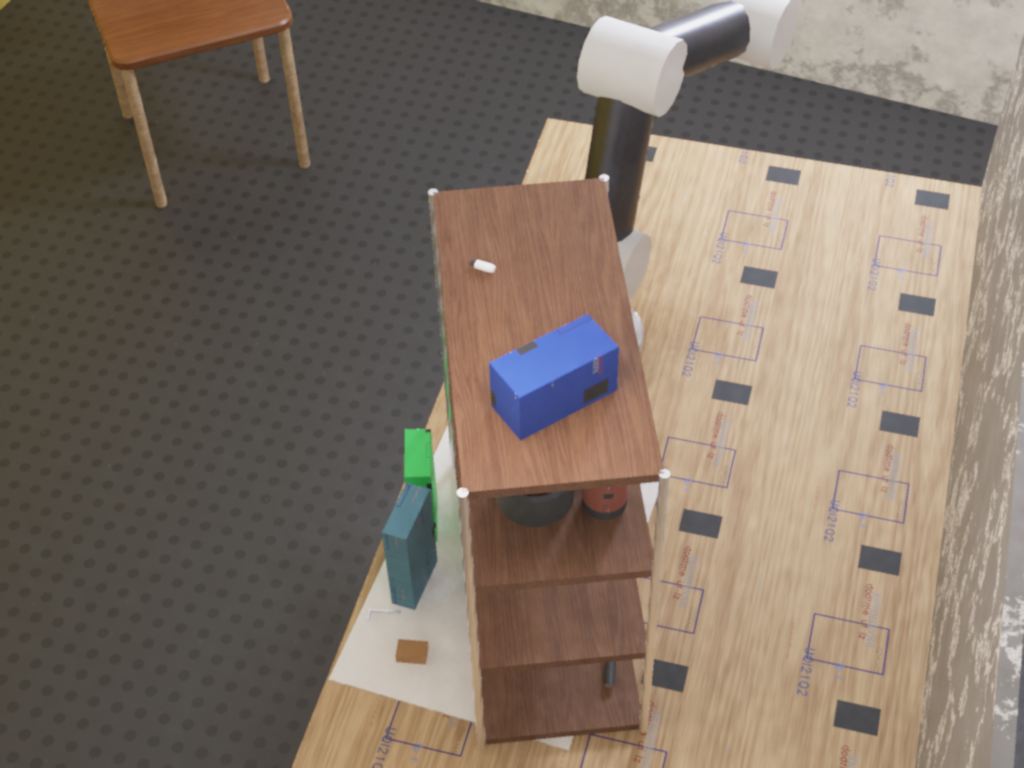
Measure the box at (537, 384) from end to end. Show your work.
Real size: about 15.1 cm
Edge pixels: (493, 407), (617, 345)
Apparent size = sqrt((617 - 493)^2 + (407 - 345)^2) = 139 px
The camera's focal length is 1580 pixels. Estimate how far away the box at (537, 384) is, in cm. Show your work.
Distance from the camera = focal length * real size / apparent size = 1580 * 15.1 / 139 = 171.6 cm
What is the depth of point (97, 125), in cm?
422.6
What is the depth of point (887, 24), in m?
4.06
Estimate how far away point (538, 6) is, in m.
4.48
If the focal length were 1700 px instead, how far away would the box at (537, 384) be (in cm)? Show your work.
Distance from the camera = focal length * real size / apparent size = 1700 * 15.1 / 139 = 184.7 cm
